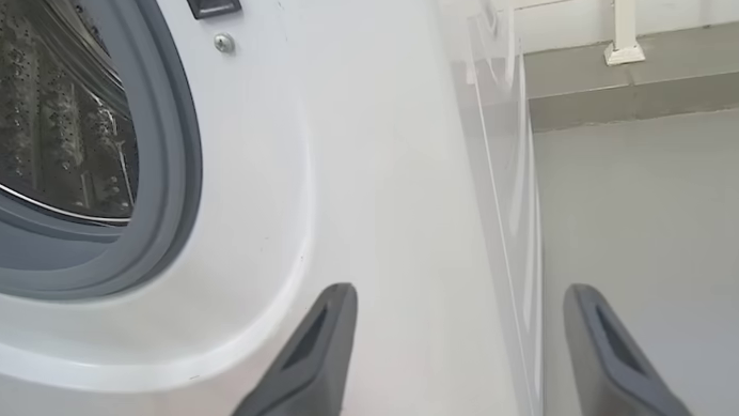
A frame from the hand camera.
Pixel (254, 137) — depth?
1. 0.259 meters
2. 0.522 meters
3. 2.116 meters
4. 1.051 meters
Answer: 1
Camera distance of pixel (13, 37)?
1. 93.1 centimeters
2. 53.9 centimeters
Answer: 2
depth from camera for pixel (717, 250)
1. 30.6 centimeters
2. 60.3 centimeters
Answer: 2
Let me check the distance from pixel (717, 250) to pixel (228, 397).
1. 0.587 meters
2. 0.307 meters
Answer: 1
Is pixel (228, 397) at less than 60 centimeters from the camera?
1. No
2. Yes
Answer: 2
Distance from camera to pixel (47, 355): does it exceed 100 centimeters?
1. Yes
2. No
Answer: 2
